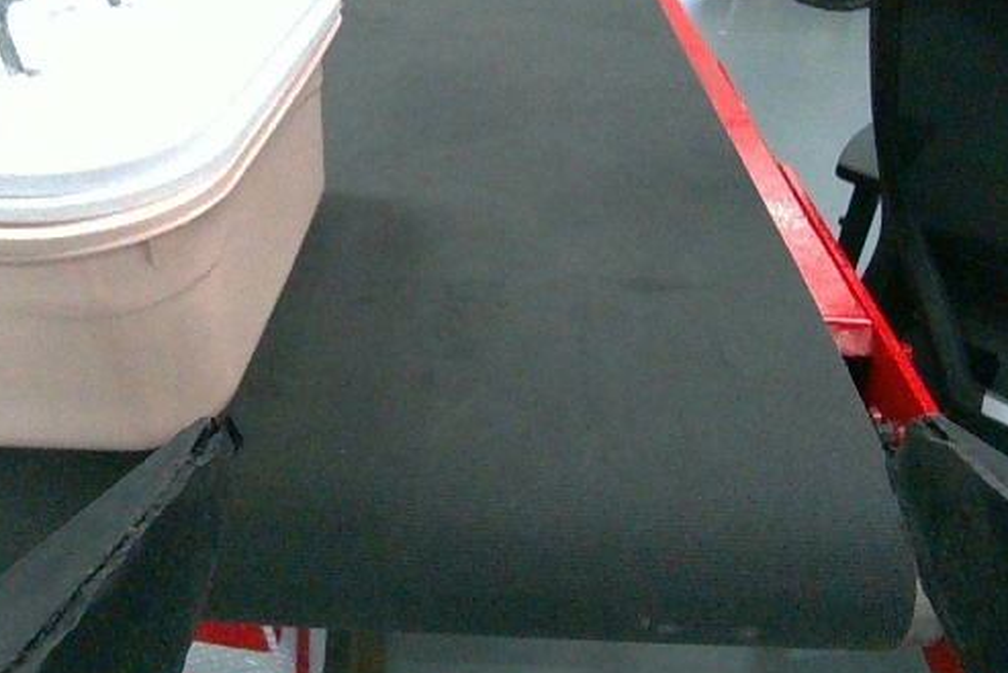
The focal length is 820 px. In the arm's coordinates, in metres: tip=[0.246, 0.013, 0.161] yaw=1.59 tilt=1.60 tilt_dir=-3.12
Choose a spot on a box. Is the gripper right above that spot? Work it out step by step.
Box: pixel (86, 279)
Where the gripper would land: below the image
Gap right in the image: about -0.162 m
Gap up in the image: about 0.184 m
Image right, in the arm's axes = (cos(yaw), sin(yaw)) = (cos(1.59), sin(1.59)) = (-0.019, 1.000)
Image up, in the arm's axes = (-sin(yaw), cos(yaw)) = (-1.000, -0.019)
Move = gap right * image right + gap up * image up = -0.162 * (-0.019, 1.000) + 0.184 * (-1.000, -0.019) = (-0.181, -0.165) m
Target = tip + move = (0.246, 0.013) + (-0.181, -0.165) = (0.065, -0.152) m
Distance to move = sqrt((-0.181)^2 + (-0.165)^2) = 0.245 m
Lined up (within 0.02 m)? 0.245 >= 0.02, so no
